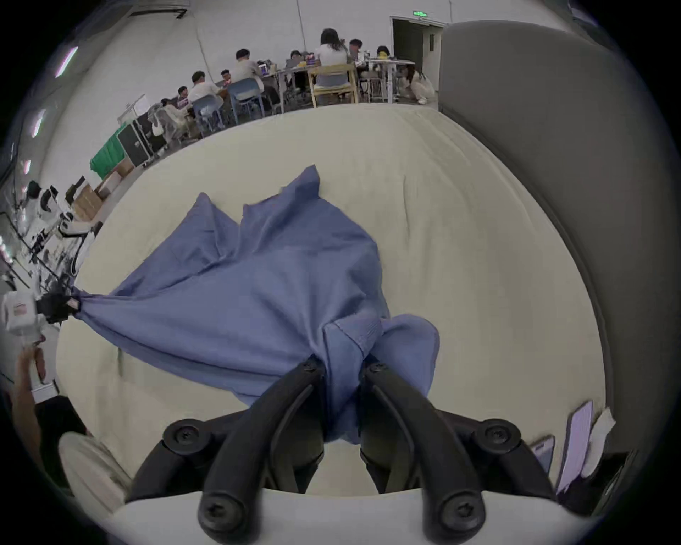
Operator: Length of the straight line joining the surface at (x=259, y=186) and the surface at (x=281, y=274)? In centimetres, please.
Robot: 31.5cm
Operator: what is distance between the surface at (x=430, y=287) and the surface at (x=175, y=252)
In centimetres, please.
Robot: 43.9cm
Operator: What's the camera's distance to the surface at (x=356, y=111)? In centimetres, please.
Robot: 67.7cm
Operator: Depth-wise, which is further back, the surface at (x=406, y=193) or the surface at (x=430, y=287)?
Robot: the surface at (x=406, y=193)
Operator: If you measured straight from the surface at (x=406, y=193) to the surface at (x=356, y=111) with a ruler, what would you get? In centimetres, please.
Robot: 62.9cm
